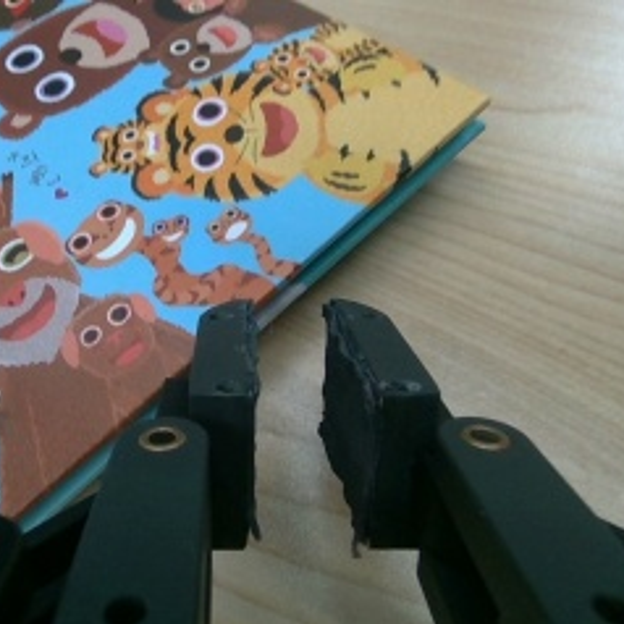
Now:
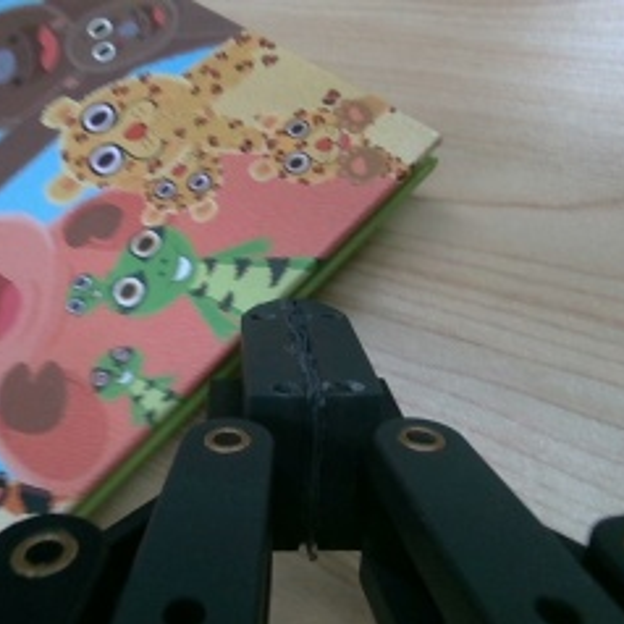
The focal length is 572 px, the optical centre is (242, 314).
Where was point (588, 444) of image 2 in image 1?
[532, 268]
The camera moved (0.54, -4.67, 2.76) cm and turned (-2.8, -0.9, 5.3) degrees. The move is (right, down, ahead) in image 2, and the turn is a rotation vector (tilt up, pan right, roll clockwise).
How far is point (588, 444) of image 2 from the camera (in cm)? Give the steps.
Match in image 1: (532, 268)
Lens distortion: small
Without the rotation = (532, 268) rotated by (2.8, 0.9, -5.3) degrees = (538, 212)
Disparity in y = 212 - 444 = -232 px
Pixels from centre = 212 - 314 = -102 px
Depth = (focal length * move down - pixels from centre * move ahead) / disparity = (572 * (-4.67) - (-102) * 2.76) / (-232) = (-2671.24 - (-281.52)) / (-232) = -2389.72 / (-232) = 10.3 cm
